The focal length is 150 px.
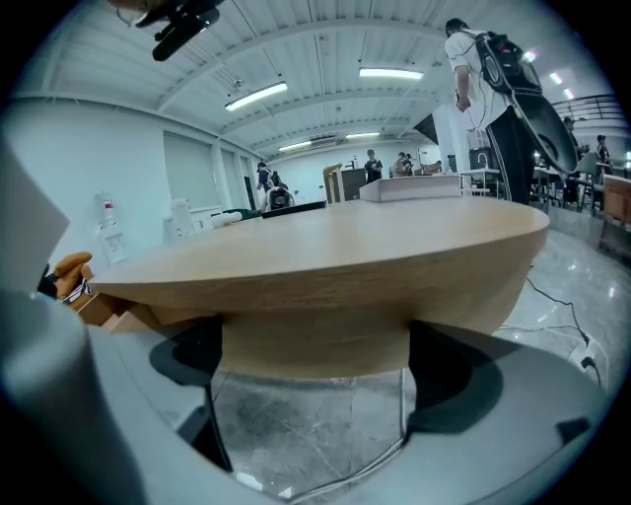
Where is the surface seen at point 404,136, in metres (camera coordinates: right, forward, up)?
(3.456, 4.291, 4.219)

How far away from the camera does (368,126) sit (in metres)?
3.855

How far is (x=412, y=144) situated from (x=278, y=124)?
4851 millimetres

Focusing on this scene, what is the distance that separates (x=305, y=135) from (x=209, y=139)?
2894 mm

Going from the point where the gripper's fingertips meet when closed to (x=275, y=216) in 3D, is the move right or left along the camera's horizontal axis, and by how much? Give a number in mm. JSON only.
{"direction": "left", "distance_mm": 80}

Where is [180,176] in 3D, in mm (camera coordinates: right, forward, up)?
(-2681, 2260, 1480)

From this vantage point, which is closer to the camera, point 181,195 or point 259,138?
point 181,195

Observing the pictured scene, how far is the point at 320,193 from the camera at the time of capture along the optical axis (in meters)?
5.351

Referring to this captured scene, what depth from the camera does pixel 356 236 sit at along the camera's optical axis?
69 mm

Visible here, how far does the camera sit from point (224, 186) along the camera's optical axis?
339.8 centimetres

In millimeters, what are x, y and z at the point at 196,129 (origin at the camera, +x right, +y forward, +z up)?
(-2636, 2311, 2707)

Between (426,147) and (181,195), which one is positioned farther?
(426,147)

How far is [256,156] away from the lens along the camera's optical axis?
499.0cm

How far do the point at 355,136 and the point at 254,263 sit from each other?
6090 millimetres

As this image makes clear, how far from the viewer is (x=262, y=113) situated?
2662 mm

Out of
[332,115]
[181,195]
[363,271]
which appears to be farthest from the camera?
[332,115]

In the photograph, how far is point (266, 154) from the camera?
502.2cm

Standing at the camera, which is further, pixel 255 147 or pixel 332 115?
pixel 255 147

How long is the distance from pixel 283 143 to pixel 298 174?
3.994 feet

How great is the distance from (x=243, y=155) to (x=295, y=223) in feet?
18.547

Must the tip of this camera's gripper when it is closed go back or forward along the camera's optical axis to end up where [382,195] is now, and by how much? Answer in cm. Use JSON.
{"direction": "forward", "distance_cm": 11.8}

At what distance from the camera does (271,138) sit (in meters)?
4.258

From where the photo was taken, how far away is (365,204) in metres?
0.230

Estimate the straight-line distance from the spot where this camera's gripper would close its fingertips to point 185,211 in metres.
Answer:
0.621

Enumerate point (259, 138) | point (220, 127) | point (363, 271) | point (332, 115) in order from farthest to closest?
point (259, 138) > point (332, 115) > point (220, 127) > point (363, 271)

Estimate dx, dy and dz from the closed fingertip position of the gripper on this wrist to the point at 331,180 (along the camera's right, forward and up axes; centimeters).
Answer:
(15.8, 101.0, 59.9)

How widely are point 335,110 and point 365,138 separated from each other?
1.872 meters
